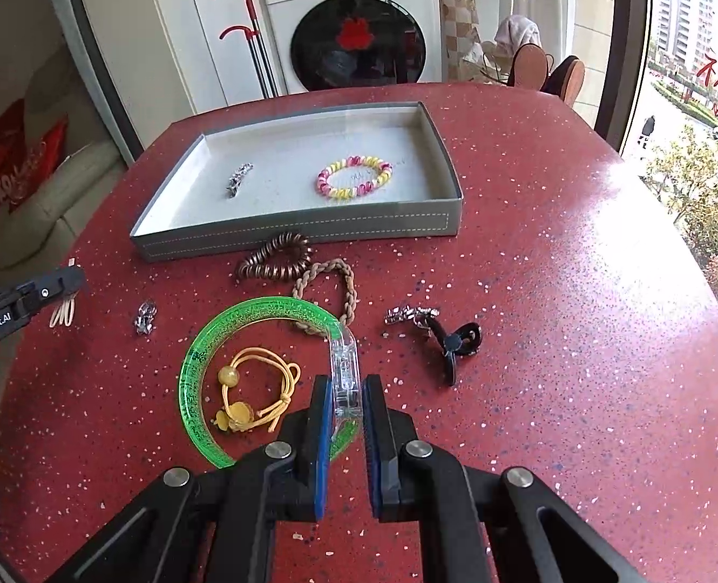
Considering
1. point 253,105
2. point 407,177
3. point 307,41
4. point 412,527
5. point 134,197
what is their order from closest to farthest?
1. point 412,527
2. point 407,177
3. point 134,197
4. point 253,105
5. point 307,41

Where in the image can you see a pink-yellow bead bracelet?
[354,177]

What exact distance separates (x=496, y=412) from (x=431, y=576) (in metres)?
0.147

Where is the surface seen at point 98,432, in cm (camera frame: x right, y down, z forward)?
(-19.6, 10.5, 17.6)

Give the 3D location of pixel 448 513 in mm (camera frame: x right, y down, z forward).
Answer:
(18, 43, 52)

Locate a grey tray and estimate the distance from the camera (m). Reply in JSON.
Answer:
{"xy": [326, 224], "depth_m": 0.246}

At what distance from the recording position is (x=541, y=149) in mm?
337

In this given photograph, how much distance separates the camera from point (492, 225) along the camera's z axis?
0.856 ft

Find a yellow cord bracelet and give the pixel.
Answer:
(256, 388)

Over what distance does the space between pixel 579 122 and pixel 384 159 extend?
359 millimetres

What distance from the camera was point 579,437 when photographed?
15.1 cm

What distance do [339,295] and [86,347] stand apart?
0.790ft

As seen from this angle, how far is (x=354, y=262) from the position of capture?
24.9cm

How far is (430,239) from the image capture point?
0.255 m

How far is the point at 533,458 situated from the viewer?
0.149 metres

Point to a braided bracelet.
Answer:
(331, 289)

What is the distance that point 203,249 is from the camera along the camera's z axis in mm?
265

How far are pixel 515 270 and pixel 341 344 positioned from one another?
0.534ft

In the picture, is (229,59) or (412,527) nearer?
(412,527)

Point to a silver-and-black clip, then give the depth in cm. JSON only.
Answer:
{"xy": [434, 331], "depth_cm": 19.2}

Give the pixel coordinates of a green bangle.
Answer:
(223,355)

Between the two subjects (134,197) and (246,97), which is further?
(246,97)

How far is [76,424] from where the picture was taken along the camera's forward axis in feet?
0.588
